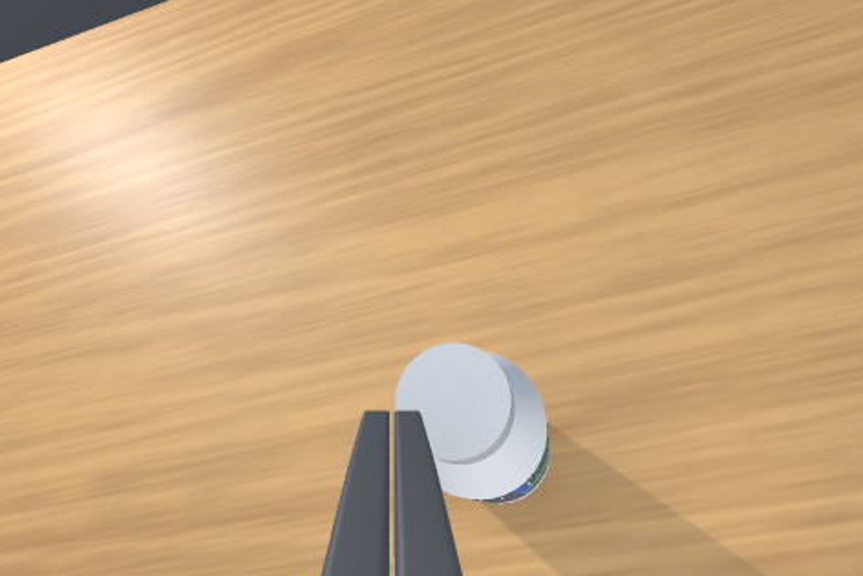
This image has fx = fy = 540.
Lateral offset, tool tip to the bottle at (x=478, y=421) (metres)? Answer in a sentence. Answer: That's 0.021 meters right.
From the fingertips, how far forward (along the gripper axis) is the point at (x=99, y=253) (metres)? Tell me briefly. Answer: Around 0.218 meters forward.
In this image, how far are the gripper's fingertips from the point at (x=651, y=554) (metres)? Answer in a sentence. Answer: That's about 0.149 meters.
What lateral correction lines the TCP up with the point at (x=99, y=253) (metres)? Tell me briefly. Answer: Should be 0.192 meters left.
